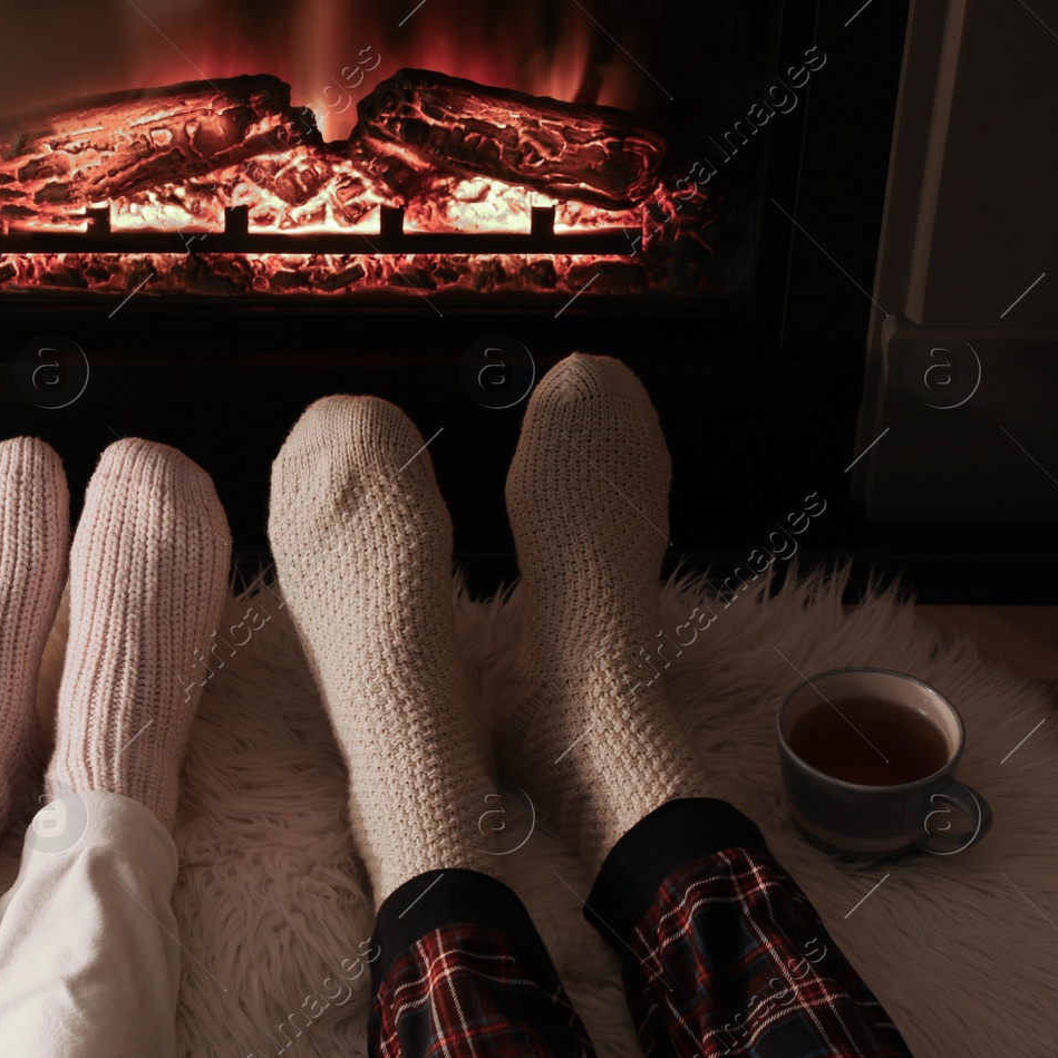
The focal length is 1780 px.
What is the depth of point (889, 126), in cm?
114.7
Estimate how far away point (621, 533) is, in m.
1.009
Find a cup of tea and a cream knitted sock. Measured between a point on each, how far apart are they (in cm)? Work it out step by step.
Cup of tea: at (877, 766), depth ~ 95.9 cm
Cream knitted sock: at (592, 605), depth ~ 97.5 cm
Difference in the image plane ~ 17.4 cm
Depth difference = 97.5 - 95.9 = 1.6 cm
Distance = sqrt(difference in the image plane**2 + depth difference**2) = sqrt(17.4**2 + 1.6**2) = 17.5 cm
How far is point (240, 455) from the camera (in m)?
1.282
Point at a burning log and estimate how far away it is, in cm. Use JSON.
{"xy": [128, 151], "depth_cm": 121.7}
